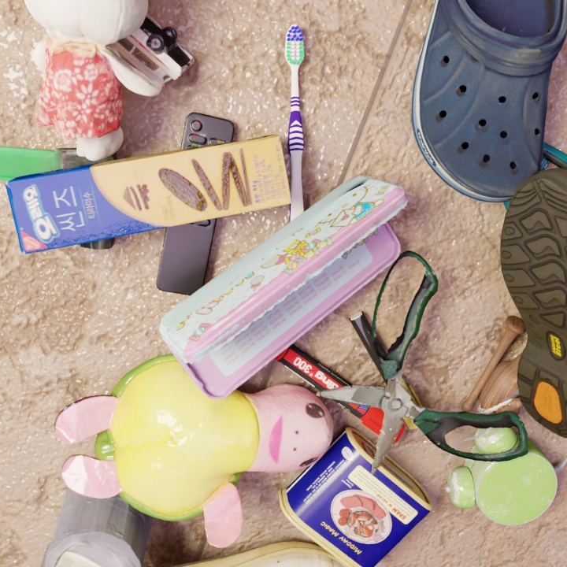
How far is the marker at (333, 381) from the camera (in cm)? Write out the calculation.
Edge pixels: (283, 350), (401, 437)
Actual span across the line of sight ≈ 13.4 cm
Span in the image = √((401 - 283)² + (437 - 350)²) = 147 px
Focal length ≈ 720 px
Depth = focal length · actual span / span in the image = 720 · 13.4 / 147 = 65.6 cm
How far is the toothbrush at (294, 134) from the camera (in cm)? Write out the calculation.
Edge pixels: (294, 25), (294, 219)
Actual span across the line of sight ≈ 16.1 cm
Span in the image = 219 - 25 = 194 px
Depth = focal length · actual span / span in the image = 720 · 16.1 / 194 = 59.8 cm
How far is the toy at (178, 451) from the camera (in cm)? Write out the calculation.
Edge pixels: (55, 429), (333, 418)
Actual span across the line of sight ≈ 24.0 cm
Span in the image = √((333 - 55)² + (429 - 418)²) = 278 px
Depth = focal length · actual span / span in the image = 720 · 24.0 / 278 = 62.2 cm
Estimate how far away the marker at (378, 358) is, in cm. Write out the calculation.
Edge pixels: (353, 313), (416, 428)
Actual span across the line of sight ≈ 12.1 cm
Span in the image = √((416 - 353)² + (428 - 313)²) = 131 px
Depth = focal length · actual span / span in the image = 720 · 12.1 / 131 = 66.5 cm
